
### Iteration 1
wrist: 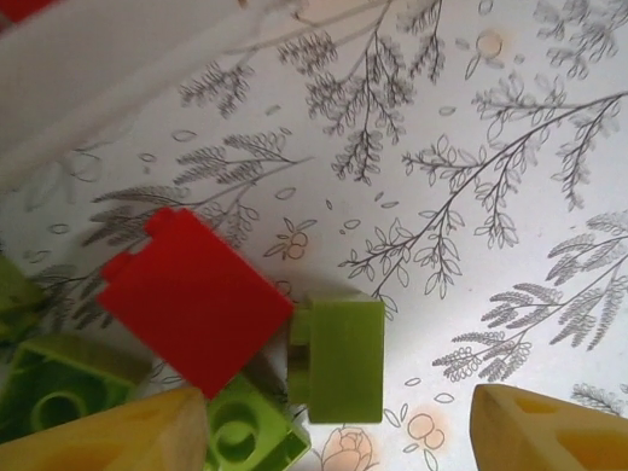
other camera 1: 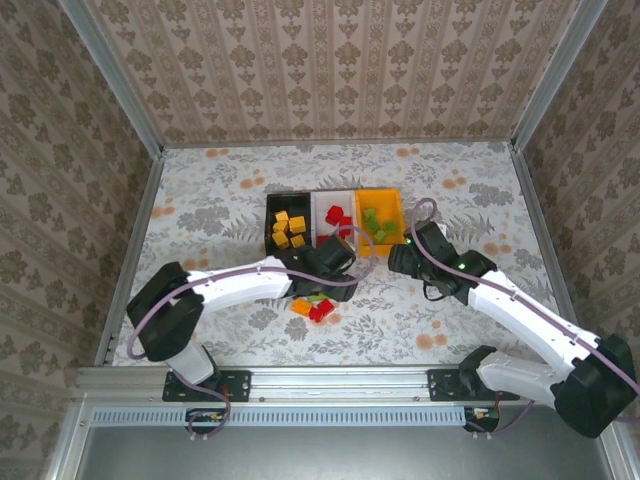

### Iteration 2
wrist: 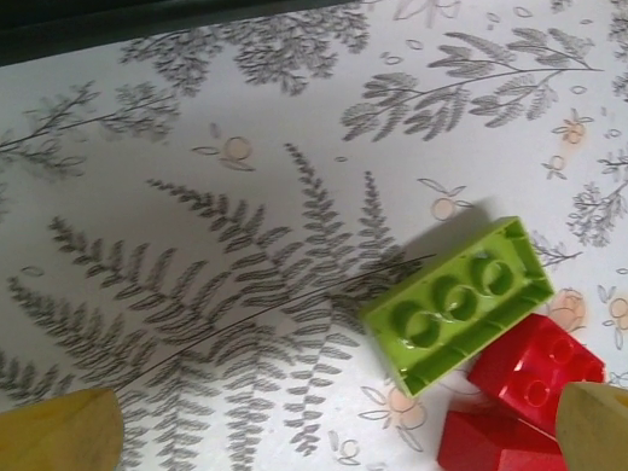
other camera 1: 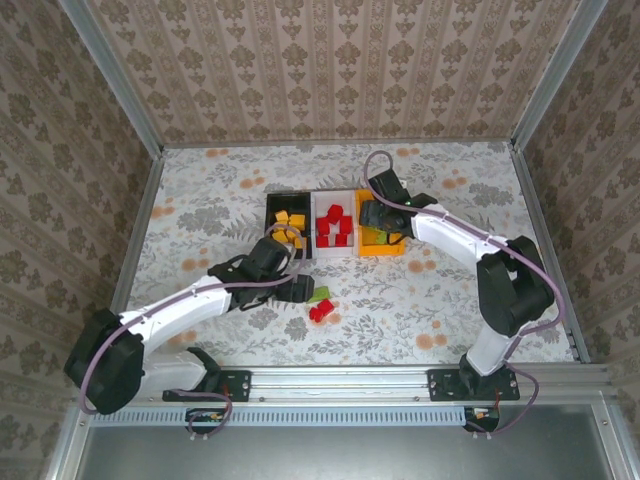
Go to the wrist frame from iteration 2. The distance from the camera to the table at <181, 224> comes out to 14.4 cm.
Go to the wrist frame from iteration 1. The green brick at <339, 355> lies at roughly 12.0 cm from the camera.
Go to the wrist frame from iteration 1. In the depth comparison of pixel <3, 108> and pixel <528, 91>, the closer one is pixel <3, 108>.
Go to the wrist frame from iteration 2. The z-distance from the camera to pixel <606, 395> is 8.0 cm.
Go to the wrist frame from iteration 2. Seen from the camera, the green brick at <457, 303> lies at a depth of 15.6 cm.
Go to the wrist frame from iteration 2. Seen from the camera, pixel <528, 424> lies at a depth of 15.9 cm.
